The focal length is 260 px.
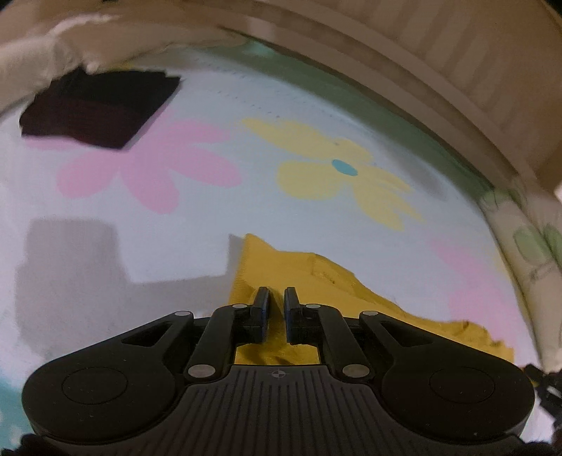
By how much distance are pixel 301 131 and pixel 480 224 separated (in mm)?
520

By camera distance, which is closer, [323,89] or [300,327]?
[300,327]

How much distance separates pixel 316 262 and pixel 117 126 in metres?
0.277

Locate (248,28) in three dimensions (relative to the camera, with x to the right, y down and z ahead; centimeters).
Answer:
(-10.5, -71.7, 68.1)

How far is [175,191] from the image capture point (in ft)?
0.764

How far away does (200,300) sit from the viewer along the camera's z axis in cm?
17.6

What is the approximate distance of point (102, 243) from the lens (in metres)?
0.169

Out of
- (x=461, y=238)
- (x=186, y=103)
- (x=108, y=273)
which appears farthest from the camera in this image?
(x=461, y=238)

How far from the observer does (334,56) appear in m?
0.704

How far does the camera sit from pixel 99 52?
1.033 feet

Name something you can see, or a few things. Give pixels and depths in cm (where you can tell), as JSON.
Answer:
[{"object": "dark folded cloth", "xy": [102, 109], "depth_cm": 25.2}, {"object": "slatted wooden rail", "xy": [439, 63], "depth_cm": 60.1}, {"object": "white pillow", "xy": [35, 60]}, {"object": "flowered bedspread", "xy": [197, 210], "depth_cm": 22.7}, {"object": "yellow garment", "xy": [309, 281]}]

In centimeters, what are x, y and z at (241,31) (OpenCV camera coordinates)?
(-12.8, -71.0, 69.2)

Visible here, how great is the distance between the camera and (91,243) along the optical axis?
16.5cm

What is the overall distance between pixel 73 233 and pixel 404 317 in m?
0.314

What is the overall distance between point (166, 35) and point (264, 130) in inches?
17.03

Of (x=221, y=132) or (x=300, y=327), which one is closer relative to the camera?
(x=300, y=327)

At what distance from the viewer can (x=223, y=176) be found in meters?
0.273

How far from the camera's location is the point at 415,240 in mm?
342
